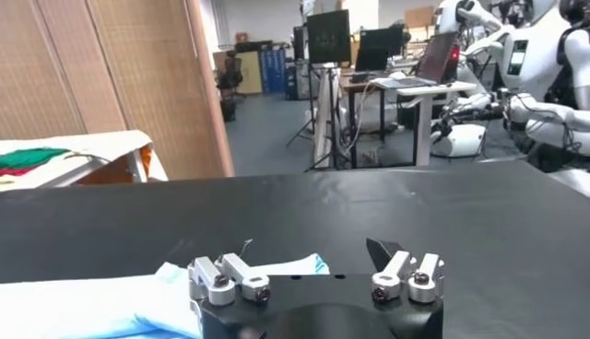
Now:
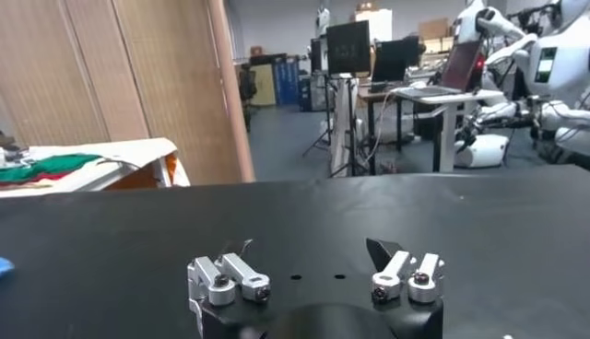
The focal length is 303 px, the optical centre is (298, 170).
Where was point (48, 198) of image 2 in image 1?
[8, 195]
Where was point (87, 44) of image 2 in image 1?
[56, 31]
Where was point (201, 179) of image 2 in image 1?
[180, 171]
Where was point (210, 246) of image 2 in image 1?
[162, 243]
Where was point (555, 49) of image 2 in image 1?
[526, 42]
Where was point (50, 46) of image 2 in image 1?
[15, 32]
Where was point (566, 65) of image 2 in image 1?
[536, 58]
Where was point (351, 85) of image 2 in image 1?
[332, 75]
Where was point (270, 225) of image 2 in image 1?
[224, 221]
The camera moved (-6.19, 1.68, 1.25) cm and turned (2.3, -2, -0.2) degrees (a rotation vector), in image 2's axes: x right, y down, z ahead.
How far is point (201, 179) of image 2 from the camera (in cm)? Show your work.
Same point in image 1: (180, 171)
Lens distortion: small
With the camera's turn undone = (180, 171) rotated by (-2.3, 2, 0.2) degrees = (192, 183)
Parallax in x = 192 - 201 = -9 px, too small to triangulate
Depth ≈ 199.7 cm
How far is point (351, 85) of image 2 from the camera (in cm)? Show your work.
Same point in image 1: (332, 75)
Lens distortion: small
With the camera's turn undone = (332, 75) rotated by (-2.3, 2, 0.2) degrees = (343, 88)
Parallax in x = 343 - 351 = -8 px, too small to triangulate
Depth ≈ 233.4 cm
